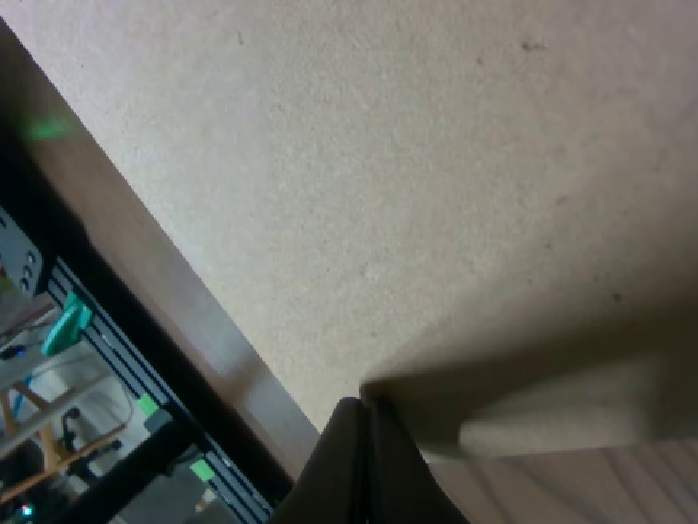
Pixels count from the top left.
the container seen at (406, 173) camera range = 0.066 m
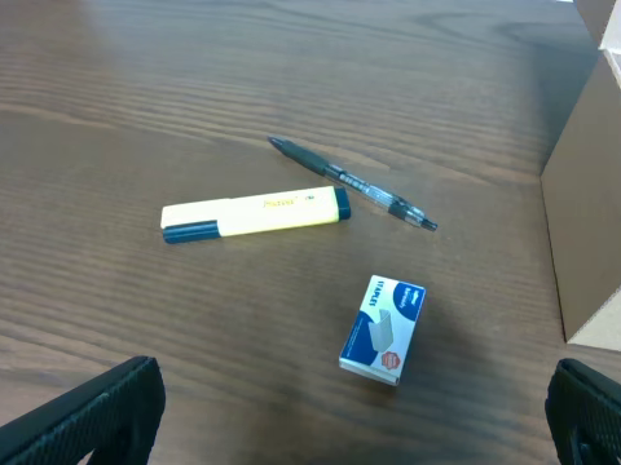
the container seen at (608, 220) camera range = 0.184 m
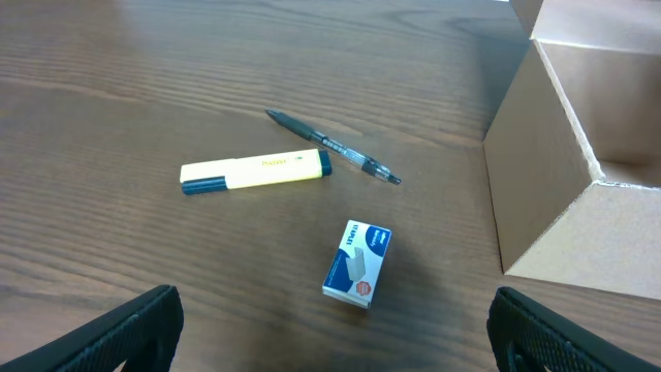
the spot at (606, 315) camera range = 0.211 m
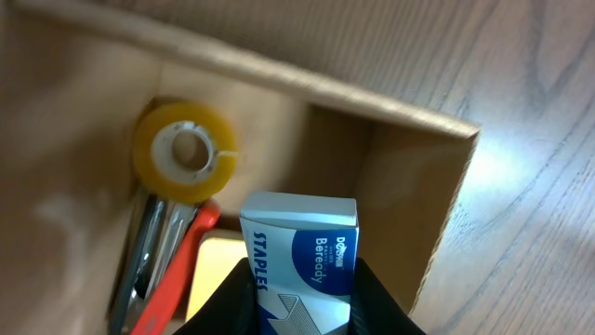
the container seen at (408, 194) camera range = 0.116 m
